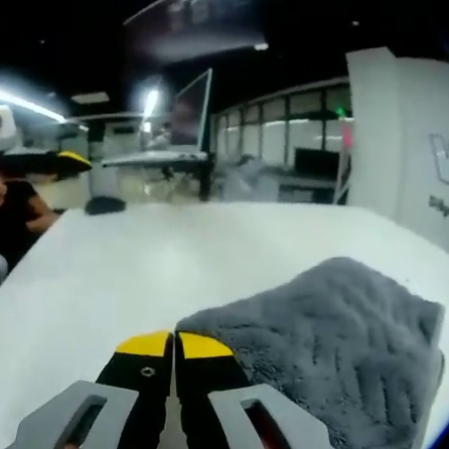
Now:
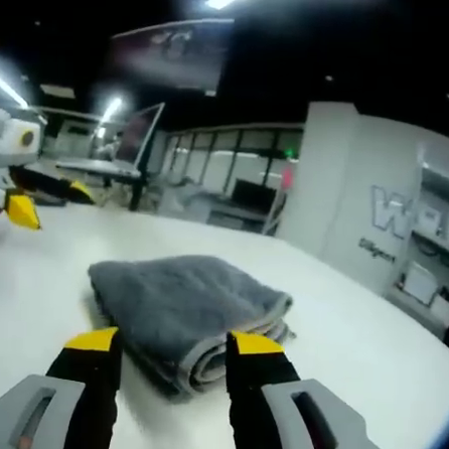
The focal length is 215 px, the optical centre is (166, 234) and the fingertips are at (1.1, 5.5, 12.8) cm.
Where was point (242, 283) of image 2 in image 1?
[392, 295]
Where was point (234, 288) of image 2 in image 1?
[385, 306]
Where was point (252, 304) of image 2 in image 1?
[408, 328]
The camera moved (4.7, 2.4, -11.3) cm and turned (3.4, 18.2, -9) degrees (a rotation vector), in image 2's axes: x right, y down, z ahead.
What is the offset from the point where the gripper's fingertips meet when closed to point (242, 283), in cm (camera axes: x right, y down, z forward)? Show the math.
In image 1: (392, 295)
Lens distortion: too large to triangulate
Depth: about 26.4 cm
Right of the camera: about 9.9 cm
Down from the camera: about 6.4 cm
Offset = (right, down, depth) - fingertips = (9.9, 6.4, 26.4) - (1.1, 5.5, 12.8) = (8.8, 0.9, 13.6) cm
Is that point where the fingertips would close? no
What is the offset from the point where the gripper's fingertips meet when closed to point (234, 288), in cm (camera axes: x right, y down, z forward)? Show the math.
In image 1: (385, 306)
Lens distortion: too large to triangulate
Depth: about 25.8 cm
Right of the camera: about 8.6 cm
Down from the camera: about 6.9 cm
Offset = (right, down, depth) - fingertips = (8.6, 6.9, 25.8) - (1.1, 5.5, 12.8) = (7.5, 1.4, 13.0) cm
Is that point where the fingertips would close? no
